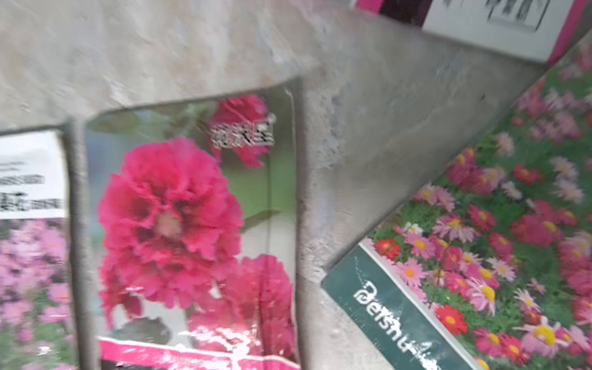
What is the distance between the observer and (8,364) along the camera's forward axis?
7.50 inches

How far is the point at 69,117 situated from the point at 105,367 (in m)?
0.122

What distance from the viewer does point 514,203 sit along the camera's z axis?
14.5 centimetres

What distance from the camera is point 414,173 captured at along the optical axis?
15.2 cm

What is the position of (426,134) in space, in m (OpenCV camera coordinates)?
(0.047, -0.017, 0.151)

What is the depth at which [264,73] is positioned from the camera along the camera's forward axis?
163 millimetres

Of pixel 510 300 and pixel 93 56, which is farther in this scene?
pixel 93 56

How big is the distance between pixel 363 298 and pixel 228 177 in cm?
7.2

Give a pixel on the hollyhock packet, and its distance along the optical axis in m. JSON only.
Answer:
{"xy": [199, 274], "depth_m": 0.167}

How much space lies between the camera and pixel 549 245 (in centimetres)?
14.3

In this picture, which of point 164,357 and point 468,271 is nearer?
point 468,271

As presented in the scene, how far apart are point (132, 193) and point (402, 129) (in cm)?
12.1

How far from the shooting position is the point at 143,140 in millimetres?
172

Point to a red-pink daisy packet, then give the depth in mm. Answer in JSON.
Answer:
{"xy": [575, 274], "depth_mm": 142}

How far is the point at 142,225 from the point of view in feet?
0.566

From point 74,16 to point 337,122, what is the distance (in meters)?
0.143

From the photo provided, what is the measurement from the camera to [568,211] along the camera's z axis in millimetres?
142

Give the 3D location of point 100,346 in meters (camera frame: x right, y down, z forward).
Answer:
(-0.100, 0.077, 0.180)

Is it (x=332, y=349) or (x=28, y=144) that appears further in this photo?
(x=28, y=144)
